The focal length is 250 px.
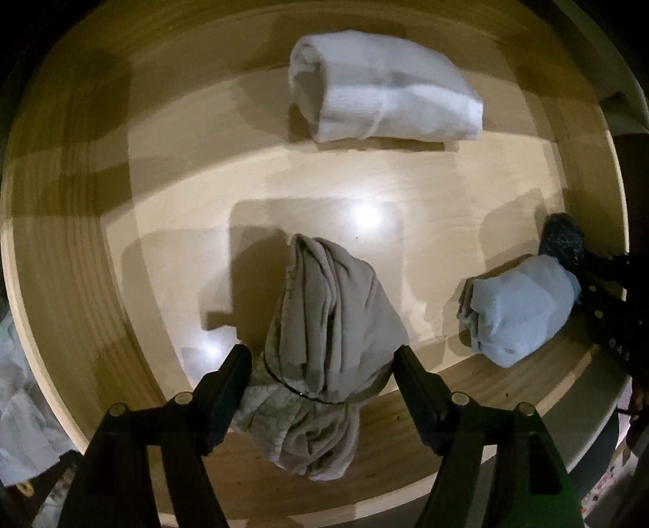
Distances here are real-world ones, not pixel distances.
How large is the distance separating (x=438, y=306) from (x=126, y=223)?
186 millimetres

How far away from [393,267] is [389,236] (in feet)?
0.06

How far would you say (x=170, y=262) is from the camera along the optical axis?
4.41 inches

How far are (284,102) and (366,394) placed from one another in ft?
0.48

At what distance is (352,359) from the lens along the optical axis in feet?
0.30

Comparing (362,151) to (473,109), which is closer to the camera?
(473,109)

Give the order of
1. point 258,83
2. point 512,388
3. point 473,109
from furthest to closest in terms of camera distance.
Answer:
1. point 512,388
2. point 258,83
3. point 473,109

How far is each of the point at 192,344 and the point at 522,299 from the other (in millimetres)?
200

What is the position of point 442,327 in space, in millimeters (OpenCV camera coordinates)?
(76, 30, 141)

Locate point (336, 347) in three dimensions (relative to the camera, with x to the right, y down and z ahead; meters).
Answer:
(0.006, 0.025, 0.090)

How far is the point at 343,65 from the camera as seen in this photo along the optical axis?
0.07 m

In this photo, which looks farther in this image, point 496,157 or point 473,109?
point 496,157

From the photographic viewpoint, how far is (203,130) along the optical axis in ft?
0.34

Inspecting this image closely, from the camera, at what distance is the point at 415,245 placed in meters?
0.13

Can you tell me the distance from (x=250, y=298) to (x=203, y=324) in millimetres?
30

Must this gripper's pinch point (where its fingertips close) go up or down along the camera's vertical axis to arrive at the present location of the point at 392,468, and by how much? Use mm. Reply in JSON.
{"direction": "down", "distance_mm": 63}

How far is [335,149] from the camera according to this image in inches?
4.47

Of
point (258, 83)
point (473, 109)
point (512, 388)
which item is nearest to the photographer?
point (473, 109)

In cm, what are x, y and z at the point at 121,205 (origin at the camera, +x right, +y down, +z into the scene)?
(-11.0, -4.1, 10.1)

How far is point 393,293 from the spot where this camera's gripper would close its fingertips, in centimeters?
4.8

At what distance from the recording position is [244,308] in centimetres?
12.2

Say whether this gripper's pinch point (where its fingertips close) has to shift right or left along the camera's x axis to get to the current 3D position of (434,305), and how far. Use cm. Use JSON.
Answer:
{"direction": "right", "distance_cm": 6.8}

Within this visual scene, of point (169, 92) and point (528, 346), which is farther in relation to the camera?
point (528, 346)

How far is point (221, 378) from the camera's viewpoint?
8.3 cm

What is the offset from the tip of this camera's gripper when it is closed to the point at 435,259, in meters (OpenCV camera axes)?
(0.066, -0.046, 0.001)

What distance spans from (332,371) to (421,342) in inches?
3.03

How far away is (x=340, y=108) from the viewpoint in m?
0.08
